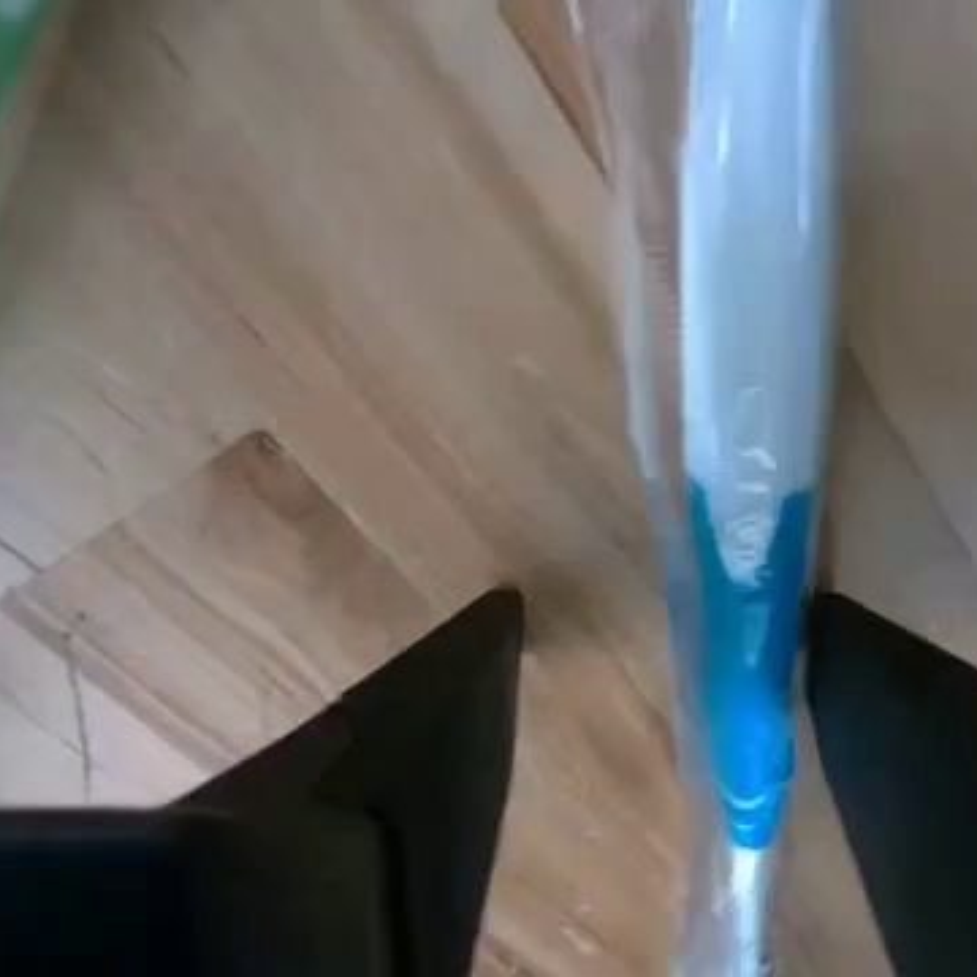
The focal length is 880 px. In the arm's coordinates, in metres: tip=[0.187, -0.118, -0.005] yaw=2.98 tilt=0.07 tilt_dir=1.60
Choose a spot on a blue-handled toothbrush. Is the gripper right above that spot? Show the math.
Blue-handled toothbrush: pixel (744, 489)
Spot straight below the gripper: (667, 646)
Gap right in the picture: about 0.007 m
Gap up in the picture: about 0.024 m
Picture right, in the arm's axes = (cos(yaw), sin(yaw)) = (cos(2.98), sin(2.98)) = (-0.987, 0.161)
Picture up, in the arm's axes = (-sin(yaw), cos(yaw)) = (-0.161, -0.987)
Move = gap right * picture right + gap up * picture up = 0.007 * (-0.987, 0.161) + 0.024 * (-0.161, -0.987) = (-0.011, -0.023) m
Target = tip + move = (0.187, -0.118) + (-0.011, -0.023) = (0.176, -0.141) m
Length of the move = sqrt((-0.011)^2 + (-0.023)^2) = 0.025 m
Lined up (within 0.02 m)? 0.025 >= 0.02, so no
